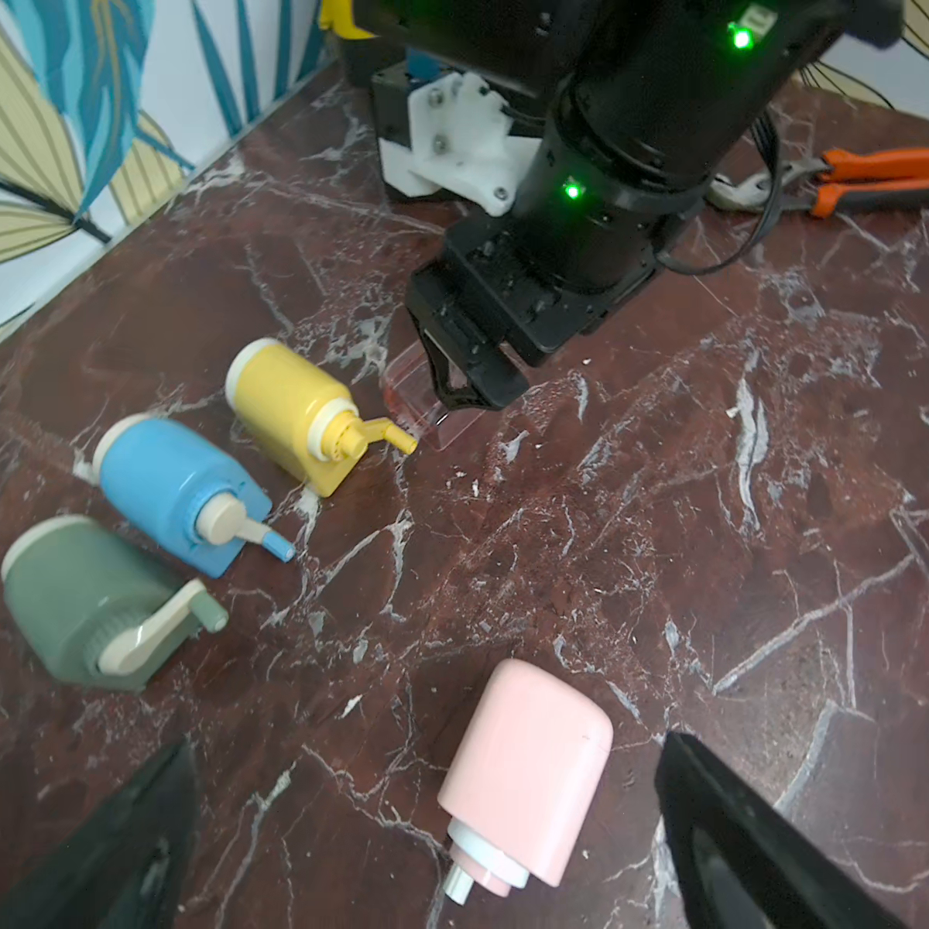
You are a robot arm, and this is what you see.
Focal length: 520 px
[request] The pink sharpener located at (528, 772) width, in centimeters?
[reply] ~5.5 centimeters
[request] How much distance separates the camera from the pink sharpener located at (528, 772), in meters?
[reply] ~0.207 meters
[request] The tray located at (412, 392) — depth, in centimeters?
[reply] ~37.9 centimeters
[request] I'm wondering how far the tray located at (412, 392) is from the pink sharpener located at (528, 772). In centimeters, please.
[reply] ~24.2 centimeters
